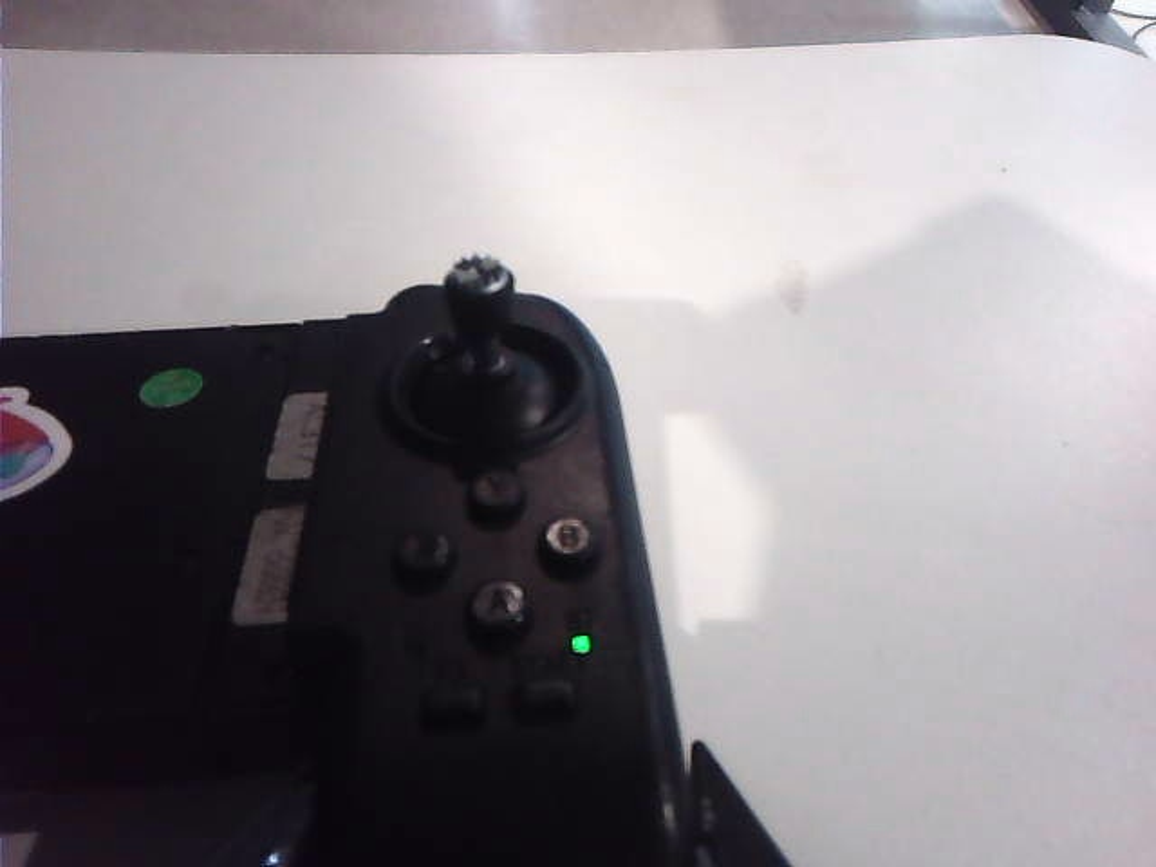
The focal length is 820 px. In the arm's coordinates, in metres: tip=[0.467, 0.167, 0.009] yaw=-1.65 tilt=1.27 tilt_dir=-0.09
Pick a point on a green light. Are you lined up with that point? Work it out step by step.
Green light: pixel (578, 643)
Where the gripper would land if lowered vertically: (511, 750)
Error right in the image ≈ 0.007 m
Error up in the image ≈ 0.008 m
Image right, in the arm's axes = (cos(yaw), sin(yaw)) = (cos(-1.65), sin(-1.65)) = (-0.079, -0.997)
Image up, in the arm's axes = (-sin(yaw), cos(yaw)) = (0.997, -0.079)
Move = error right × image right + error up × image up = 0.007 × (-0.079, -0.997) + 0.008 × (0.997, -0.079) = (0.007, -0.008) m
Target = tip + move = (0.467, 0.167) + (0.007, -0.008) = (0.474, 0.159) m
Length of the move = √(0.007² + (-0.008)²) = 0.011 m
Lined up (within 0.02 m)? 0.011 < 0.02, so yes
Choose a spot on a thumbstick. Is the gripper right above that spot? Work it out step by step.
Thumbstick: pixel (479, 298)
Where the gripper would land if lowered vertically: (511, 750)
Error right in the image ≈ -0.007 m
Error up in the image ≈ 0.049 m
Image right, in the arm's axes = (cos(yaw), sin(yaw)) = (cos(-1.65), sin(-1.65)) = (-0.079, -0.997)
Image up, in the arm's axes = (-sin(yaw), cos(yaw)) = (0.997, -0.079)
Move = error right × image right + error up × image up = -0.007 × (-0.079, -0.997) + 0.049 × (0.997, -0.079) = (0.049, 0.003) m
Target = tip + move = (0.467, 0.167) + (0.049, 0.003) = (0.516, 0.170) m
Length of the move = √(0.049² + 0.003²) = 0.049 m
Lined up (within 0.02 m)? 0.049 ≥ 0.02, so no
